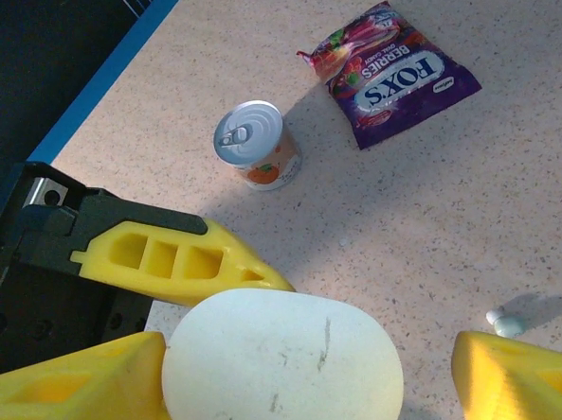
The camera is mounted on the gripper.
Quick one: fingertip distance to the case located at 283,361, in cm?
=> approx. 0.7 cm
